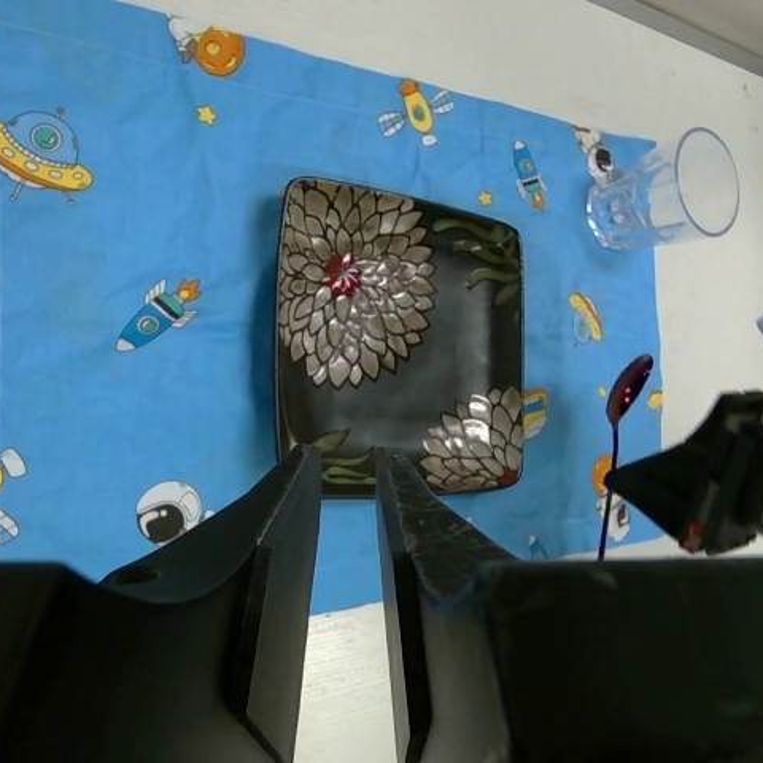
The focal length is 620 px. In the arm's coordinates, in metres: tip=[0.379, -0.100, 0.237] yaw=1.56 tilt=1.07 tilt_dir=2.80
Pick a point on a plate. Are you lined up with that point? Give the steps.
Plate: at (401, 298)
Where the gripper would land if lowered vertically: (154, 451)
Gap right in the image ≈ 0.156 m
Gap up in the image ≈ 0.101 m
Image right, in the arm's axes = (cos(yaw), sin(yaw)) = (cos(1.56), sin(1.56)) = (0.011, 1.000)
Image up, in the arm's axes = (-sin(yaw), cos(yaw)) = (-1.000, 0.011)
Move = gap right × image right + gap up × image up = 0.156 × (0.011, 1.000) + 0.101 × (-1.000, 0.011) = (-0.099, 0.157) m
New position = tip + move = (0.379, -0.100) + (-0.099, 0.157) = (0.280, 0.057) m
Length of the move = √((-0.099)² + 0.157²) = 0.186 m
Lined up (within 0.02 m)? 0.186 ≥ 0.02, so no
